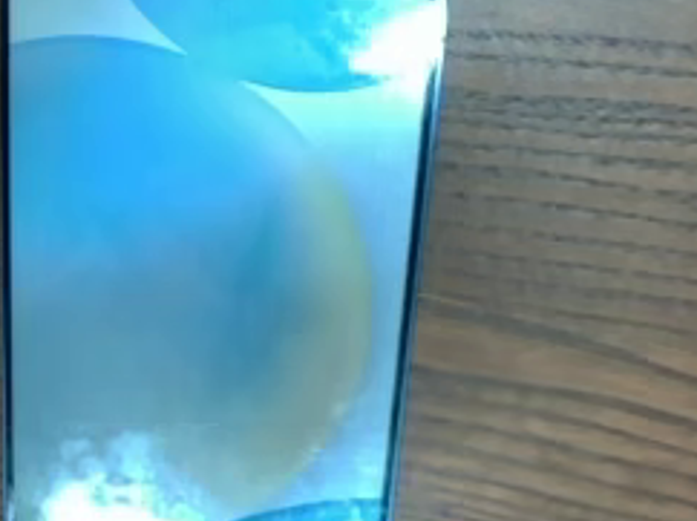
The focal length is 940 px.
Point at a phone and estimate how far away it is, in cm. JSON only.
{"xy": [217, 67], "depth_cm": 15.9}
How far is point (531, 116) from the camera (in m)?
0.17
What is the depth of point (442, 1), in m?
0.16
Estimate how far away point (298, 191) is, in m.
0.16
